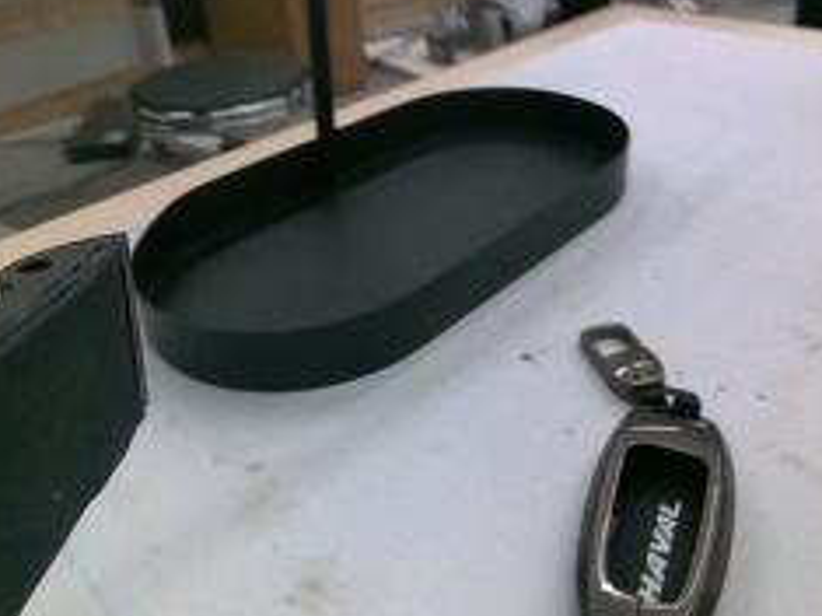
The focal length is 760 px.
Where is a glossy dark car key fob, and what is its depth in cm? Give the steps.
Position in the image: (659, 502)
Edge pixels: (596, 483), (732, 489)
Apparent size = sqrt((732 - 596)**2 + (489 - 483)**2) = 136 px
Actual size ~ 4.0 cm
Depth = focal length * actual size / apparent size = 760 * 4.0 / 136 = 22.4 cm
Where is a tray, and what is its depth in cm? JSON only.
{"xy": [309, 264], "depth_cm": 38.6}
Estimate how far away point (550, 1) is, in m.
2.47
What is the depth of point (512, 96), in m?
0.51
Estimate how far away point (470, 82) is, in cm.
62.9
